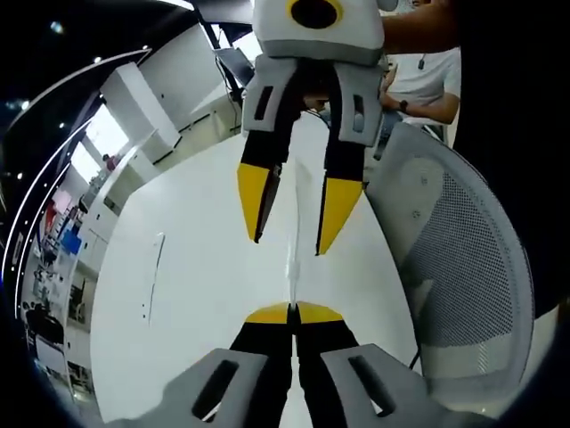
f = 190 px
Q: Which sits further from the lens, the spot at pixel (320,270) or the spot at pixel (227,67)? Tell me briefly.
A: My answer is the spot at pixel (227,67).
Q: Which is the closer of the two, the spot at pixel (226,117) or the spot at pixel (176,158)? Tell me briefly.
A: The spot at pixel (226,117), by the look of it.
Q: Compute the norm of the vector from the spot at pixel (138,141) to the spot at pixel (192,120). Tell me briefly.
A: Looks like 1.50 metres.
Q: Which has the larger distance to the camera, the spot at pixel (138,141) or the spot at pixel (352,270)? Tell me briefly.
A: The spot at pixel (138,141) is farther.
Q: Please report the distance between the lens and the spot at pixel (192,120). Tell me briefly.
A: The depth is 3.84 metres.
